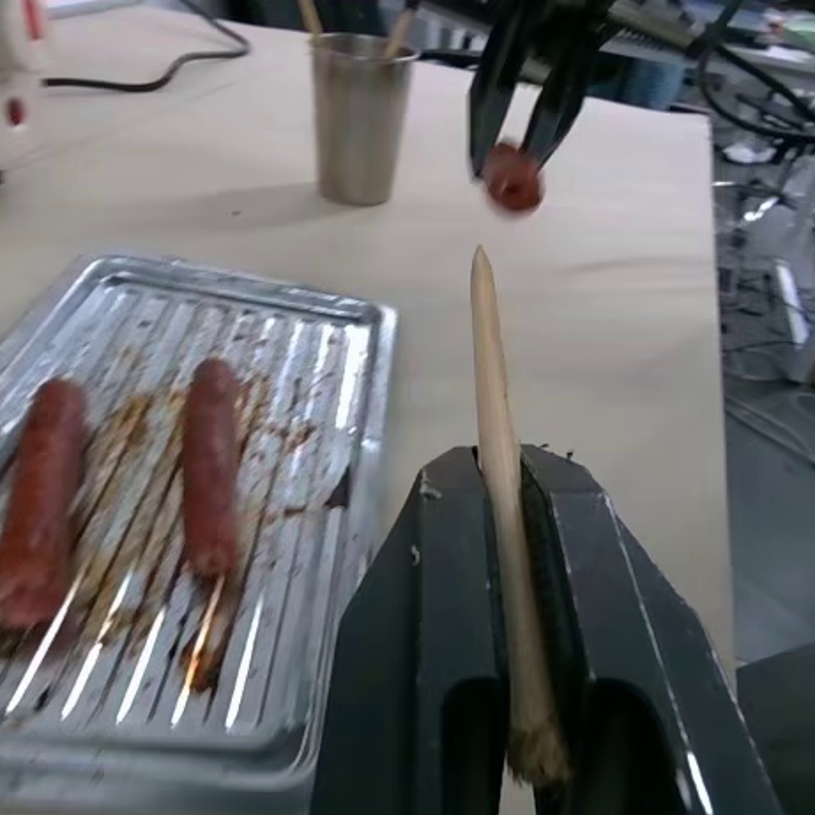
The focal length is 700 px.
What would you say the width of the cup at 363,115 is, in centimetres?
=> Around 5.1 centimetres
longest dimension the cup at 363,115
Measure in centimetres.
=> Around 10.1 centimetres
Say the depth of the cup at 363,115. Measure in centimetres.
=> Around 39.5 centimetres
